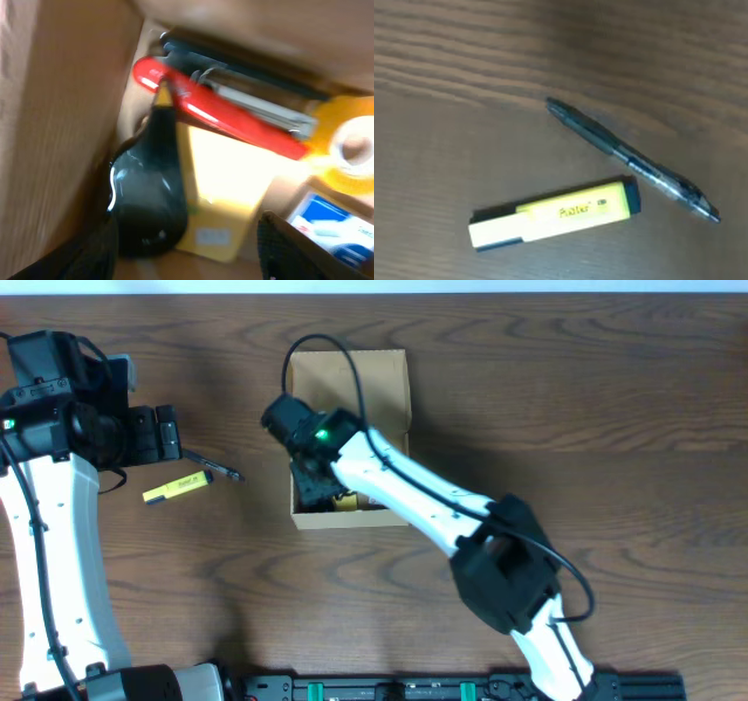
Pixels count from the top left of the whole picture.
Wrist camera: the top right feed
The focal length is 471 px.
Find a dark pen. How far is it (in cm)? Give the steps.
Position in the image: (632, 162)
Opposite edges: (546, 103), (719, 214)
Apparent size = sqrt((719 - 546)**2 + (214 - 103)**2) = 206 px
Physical size ~ 14.3 cm
Depth = focal length * physical size / apparent size = 471 * 14.3 / 206 = 32.7 cm
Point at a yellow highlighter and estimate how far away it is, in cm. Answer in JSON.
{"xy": [553, 217], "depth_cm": 31.7}
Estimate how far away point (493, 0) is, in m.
0.33
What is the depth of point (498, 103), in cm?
33.0
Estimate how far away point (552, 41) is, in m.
0.33
